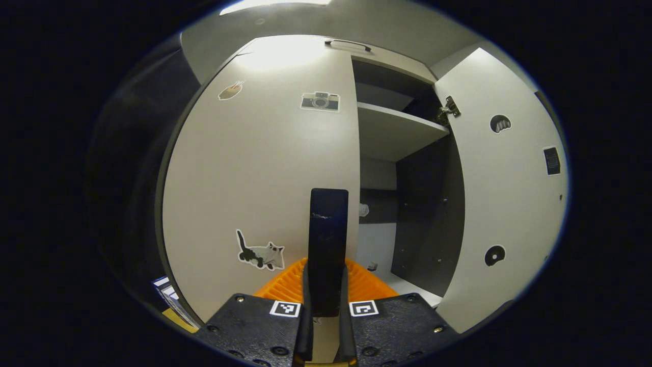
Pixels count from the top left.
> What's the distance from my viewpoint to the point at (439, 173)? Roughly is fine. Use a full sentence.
The depth of the point at (439, 173) is 32 cm.
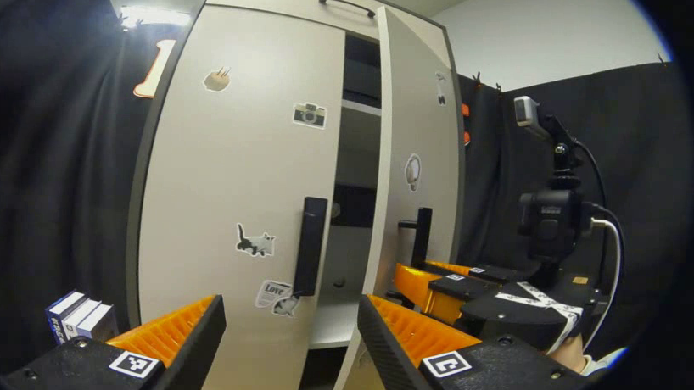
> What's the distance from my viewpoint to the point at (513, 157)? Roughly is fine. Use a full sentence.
The depth of the point at (513, 157) is 110 cm.
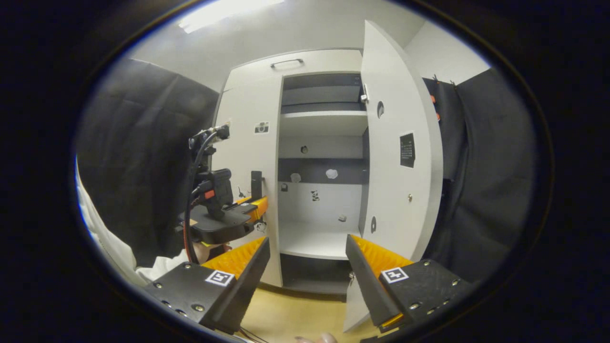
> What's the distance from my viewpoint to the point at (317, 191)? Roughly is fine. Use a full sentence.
The depth of the point at (317, 191) is 66 cm.
